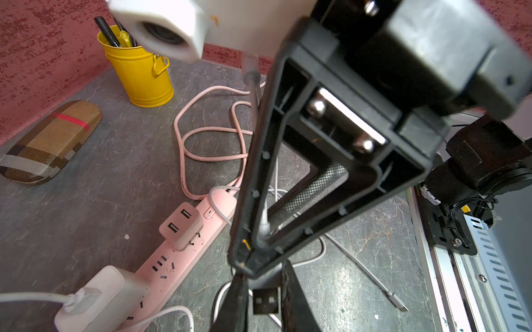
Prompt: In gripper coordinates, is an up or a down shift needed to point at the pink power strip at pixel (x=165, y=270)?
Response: down

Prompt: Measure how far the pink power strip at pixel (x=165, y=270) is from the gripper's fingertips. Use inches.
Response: 7

